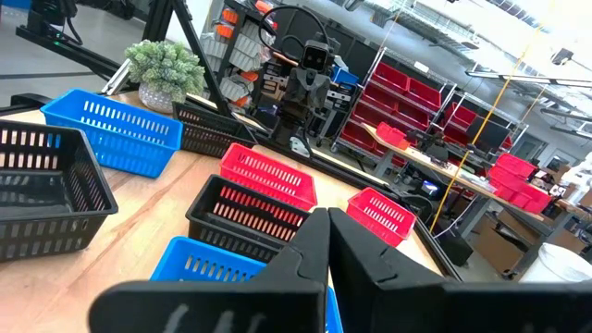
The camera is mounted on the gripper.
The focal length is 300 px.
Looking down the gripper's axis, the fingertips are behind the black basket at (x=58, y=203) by 6.6 in.
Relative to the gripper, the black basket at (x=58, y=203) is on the left.
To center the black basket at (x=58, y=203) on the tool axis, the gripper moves 9.8 in to the left and 3.2 in down.
